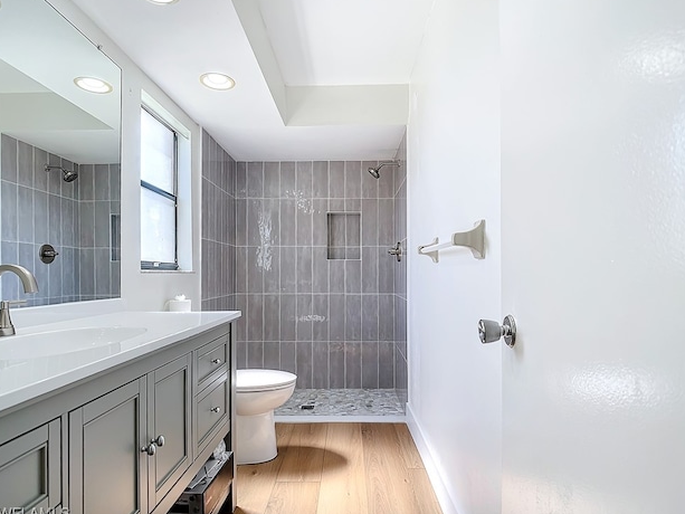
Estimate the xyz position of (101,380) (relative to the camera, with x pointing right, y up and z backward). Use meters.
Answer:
(-0.49, -0.25, -0.92)

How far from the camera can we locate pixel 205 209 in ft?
9.98

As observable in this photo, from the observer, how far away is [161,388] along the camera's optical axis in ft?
3.93

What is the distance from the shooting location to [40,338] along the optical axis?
4.11 ft

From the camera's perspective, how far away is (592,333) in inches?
22.0

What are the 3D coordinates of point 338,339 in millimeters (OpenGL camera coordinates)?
(-39, -711, -3913)

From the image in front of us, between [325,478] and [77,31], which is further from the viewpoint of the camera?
[325,478]

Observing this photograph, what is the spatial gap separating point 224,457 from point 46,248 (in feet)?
3.32

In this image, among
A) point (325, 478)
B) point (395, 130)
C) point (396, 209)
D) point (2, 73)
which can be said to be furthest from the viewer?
point (396, 209)

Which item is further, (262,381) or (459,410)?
(262,381)

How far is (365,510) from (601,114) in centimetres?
188

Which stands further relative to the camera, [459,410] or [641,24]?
[459,410]

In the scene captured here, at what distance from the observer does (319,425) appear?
3.05 m

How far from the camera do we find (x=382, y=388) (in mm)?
3867

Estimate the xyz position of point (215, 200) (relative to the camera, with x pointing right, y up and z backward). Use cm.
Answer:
(-92, 41, -329)

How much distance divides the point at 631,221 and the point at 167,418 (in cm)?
119

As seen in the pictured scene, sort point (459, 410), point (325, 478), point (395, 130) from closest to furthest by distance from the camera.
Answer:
point (459, 410) < point (325, 478) < point (395, 130)

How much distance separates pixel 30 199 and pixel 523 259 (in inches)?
56.6

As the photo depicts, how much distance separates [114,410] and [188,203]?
2.00 metres

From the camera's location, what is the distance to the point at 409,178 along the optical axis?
9.50 ft

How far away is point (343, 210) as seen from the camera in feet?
12.8

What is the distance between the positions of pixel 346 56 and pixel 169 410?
6.89ft

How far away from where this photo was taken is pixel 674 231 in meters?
0.42
